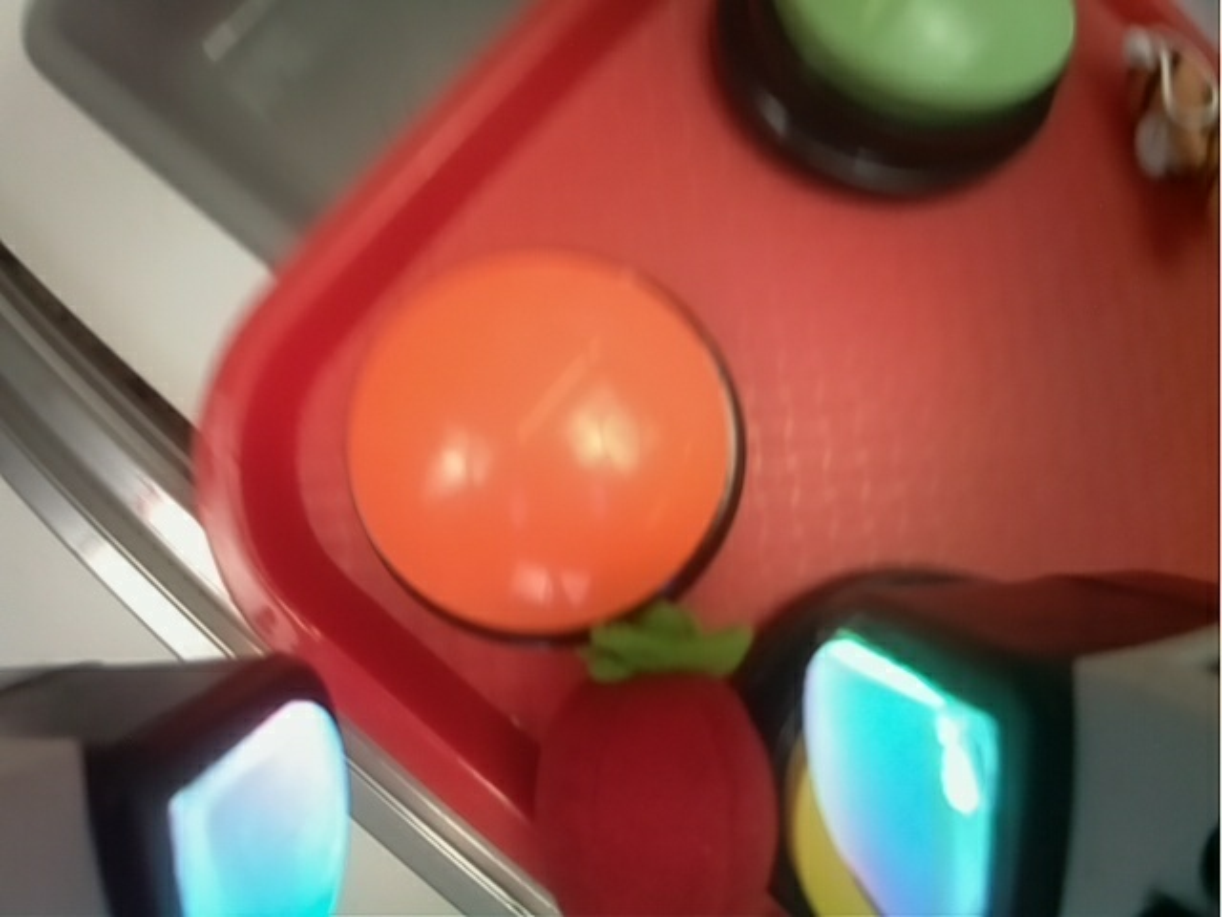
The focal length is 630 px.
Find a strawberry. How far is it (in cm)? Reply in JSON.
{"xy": [657, 795], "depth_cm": 10.1}
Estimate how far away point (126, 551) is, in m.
0.141
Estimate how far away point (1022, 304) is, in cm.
14.9
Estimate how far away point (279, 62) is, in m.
0.162
